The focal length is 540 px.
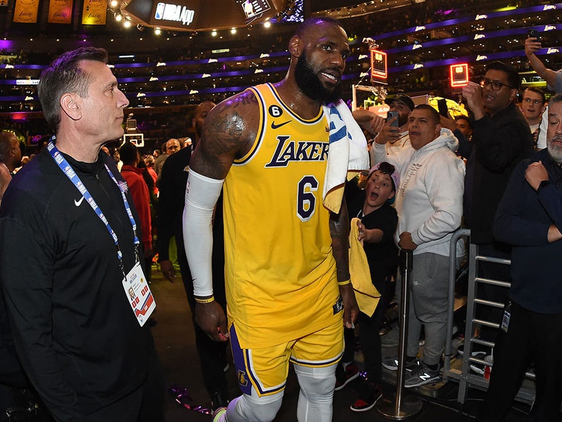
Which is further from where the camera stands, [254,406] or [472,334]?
[472,334]

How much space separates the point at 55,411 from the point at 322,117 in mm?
1756

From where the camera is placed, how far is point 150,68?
40.9 meters

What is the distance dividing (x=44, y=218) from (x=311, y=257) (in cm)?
134

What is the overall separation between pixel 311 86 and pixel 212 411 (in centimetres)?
260

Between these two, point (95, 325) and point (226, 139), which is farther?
point (226, 139)

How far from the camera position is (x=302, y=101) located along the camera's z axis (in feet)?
8.72

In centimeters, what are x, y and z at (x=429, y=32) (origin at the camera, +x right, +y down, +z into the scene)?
(783, -939, 2823)

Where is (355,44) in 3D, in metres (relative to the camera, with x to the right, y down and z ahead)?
(4.41, -9.79, 31.69)

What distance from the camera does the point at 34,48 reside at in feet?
131

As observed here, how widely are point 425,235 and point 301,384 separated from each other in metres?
1.66

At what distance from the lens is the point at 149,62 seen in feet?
133

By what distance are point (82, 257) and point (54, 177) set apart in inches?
11.5

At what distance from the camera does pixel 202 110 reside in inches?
167

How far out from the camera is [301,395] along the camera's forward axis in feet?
9.55

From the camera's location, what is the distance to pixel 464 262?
16.4 feet

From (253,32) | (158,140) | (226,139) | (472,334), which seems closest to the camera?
(226,139)

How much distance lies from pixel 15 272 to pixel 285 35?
3886cm

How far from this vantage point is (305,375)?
2.81 metres

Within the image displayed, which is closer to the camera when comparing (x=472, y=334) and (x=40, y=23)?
(x=472, y=334)

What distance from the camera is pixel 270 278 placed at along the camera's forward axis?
8.67 ft

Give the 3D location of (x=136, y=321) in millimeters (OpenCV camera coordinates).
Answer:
(-560, 429, 2115)

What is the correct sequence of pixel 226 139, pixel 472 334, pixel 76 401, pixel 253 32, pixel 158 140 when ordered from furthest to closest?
1. pixel 253 32
2. pixel 158 140
3. pixel 472 334
4. pixel 226 139
5. pixel 76 401
